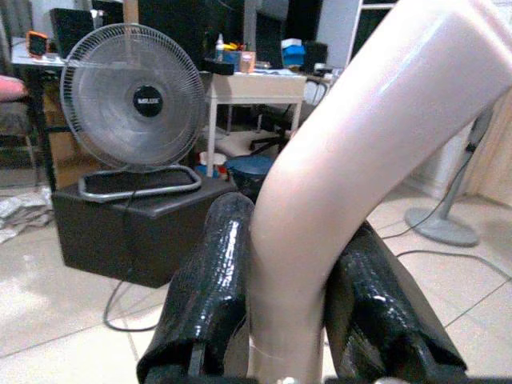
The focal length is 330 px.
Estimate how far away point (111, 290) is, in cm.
101.0
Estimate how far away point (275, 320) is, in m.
0.074
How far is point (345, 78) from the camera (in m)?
0.067
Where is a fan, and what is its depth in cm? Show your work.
Location: (131, 101)
Opposite edges: (123, 24), (145, 194)
Size in pixels = sqrt((145 - 123)^2 + (194 - 24)^2) = 171 px
Physical size: about 48.1 cm
Depth = focal length * physical size / size in pixels = 330 * 48.1 / 171 = 92.8 cm
